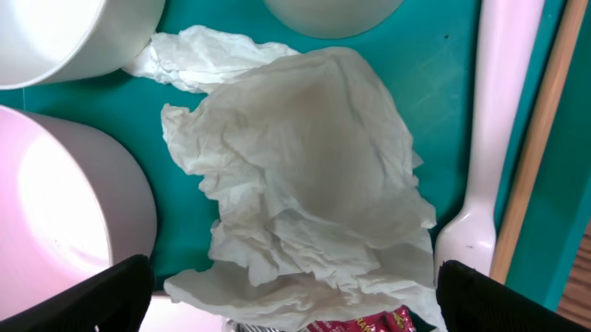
Which is nearer the fingertip pads, the teal tray at (417, 49) or the small pink round bowl at (78, 208)? Reply in plain English.
Weighing the teal tray at (417, 49) against the small pink round bowl at (78, 208), the one closer to the hand is the teal tray.

